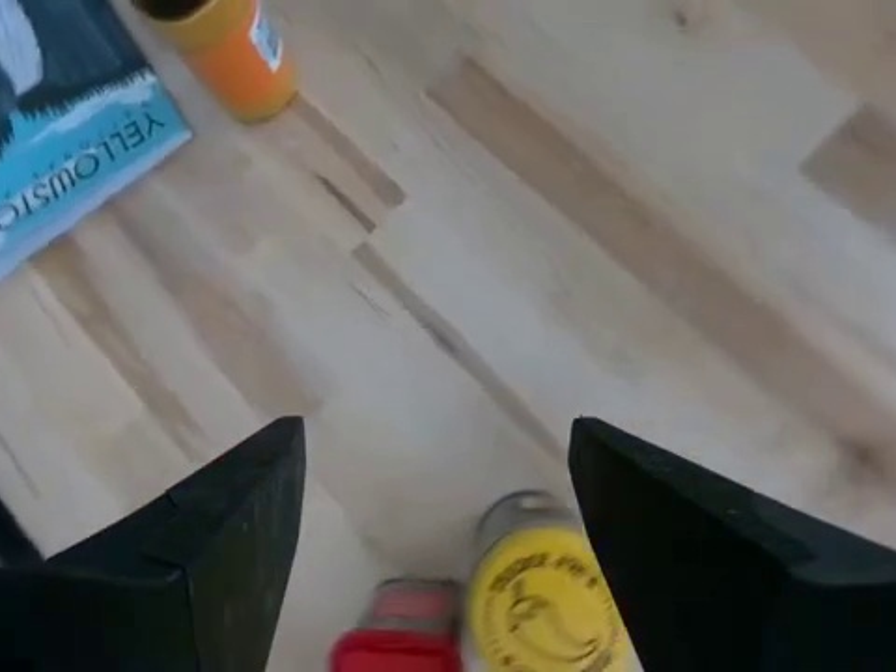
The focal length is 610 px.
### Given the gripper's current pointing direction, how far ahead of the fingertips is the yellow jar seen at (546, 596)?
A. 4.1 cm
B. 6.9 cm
A

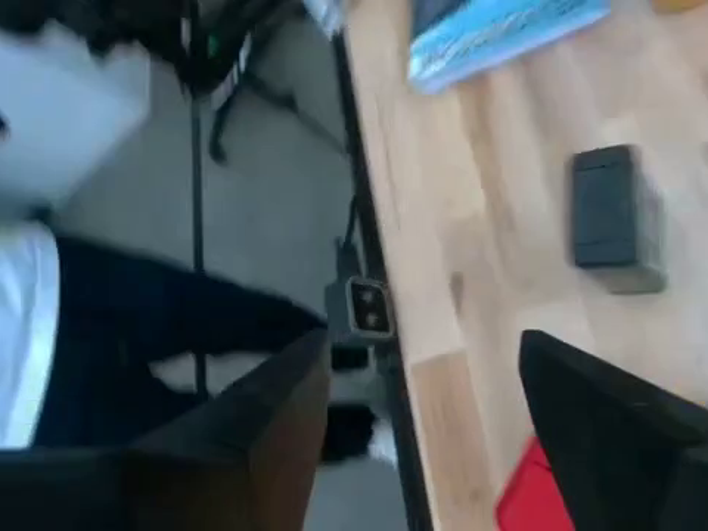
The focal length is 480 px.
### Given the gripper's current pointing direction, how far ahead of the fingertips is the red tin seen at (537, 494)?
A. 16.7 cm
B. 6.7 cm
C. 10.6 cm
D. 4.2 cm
B

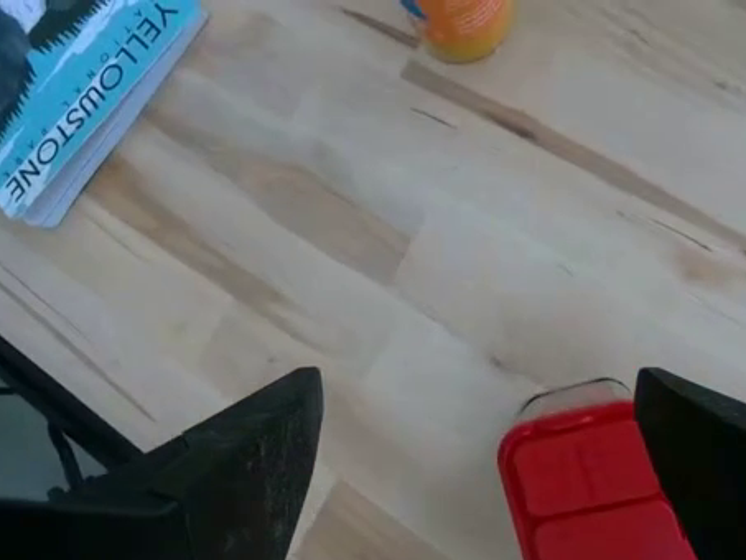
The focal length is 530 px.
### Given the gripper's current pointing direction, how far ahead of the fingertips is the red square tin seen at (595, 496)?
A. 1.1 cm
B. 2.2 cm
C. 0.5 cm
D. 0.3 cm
B

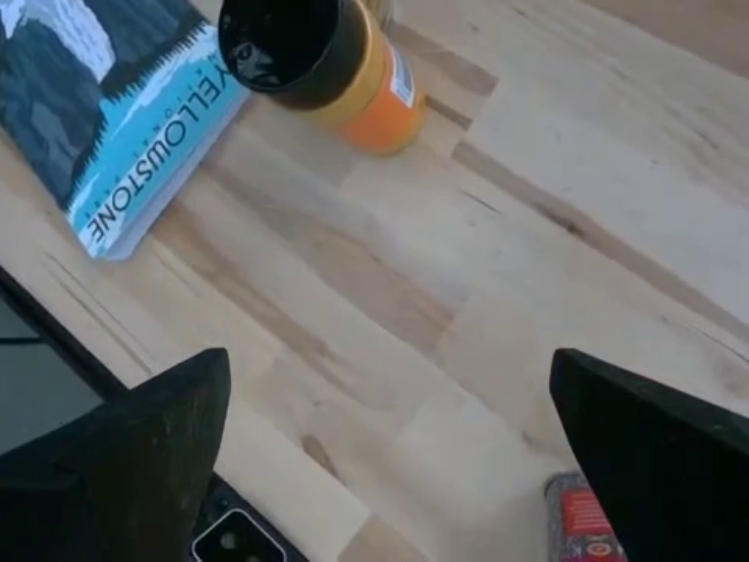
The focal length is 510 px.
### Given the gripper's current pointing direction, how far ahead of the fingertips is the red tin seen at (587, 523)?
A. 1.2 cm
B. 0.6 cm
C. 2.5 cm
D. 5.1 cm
D

